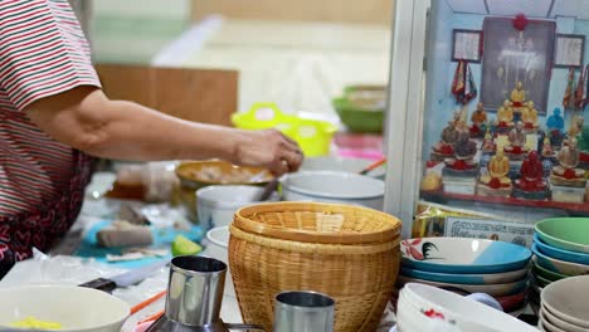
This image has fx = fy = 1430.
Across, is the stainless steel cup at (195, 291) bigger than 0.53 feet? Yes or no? no
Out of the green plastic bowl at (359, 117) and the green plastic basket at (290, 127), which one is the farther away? the green plastic bowl
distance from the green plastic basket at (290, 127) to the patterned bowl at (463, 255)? 4.1 feet
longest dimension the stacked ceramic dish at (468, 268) 0.6 feet
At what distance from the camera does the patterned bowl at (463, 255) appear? 6.7 feet
